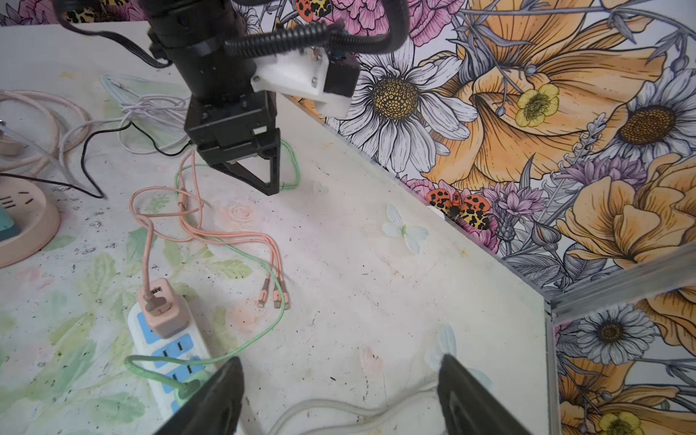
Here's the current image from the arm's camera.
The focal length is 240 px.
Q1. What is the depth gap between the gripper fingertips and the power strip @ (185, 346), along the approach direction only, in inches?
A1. 4.4 inches

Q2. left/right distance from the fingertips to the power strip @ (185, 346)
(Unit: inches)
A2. Left by 6.2 inches

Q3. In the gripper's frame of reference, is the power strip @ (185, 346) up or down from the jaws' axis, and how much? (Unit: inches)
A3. Down by 4.9 inches

